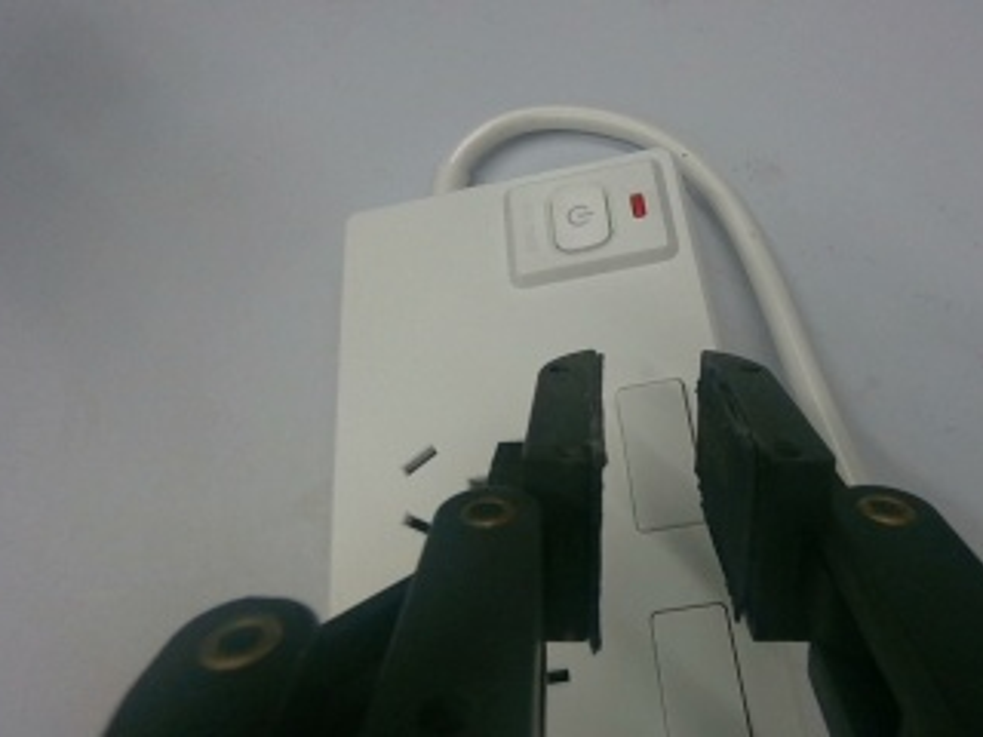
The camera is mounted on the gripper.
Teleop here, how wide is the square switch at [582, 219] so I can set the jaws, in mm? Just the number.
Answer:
12
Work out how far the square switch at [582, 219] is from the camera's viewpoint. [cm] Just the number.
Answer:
15.4
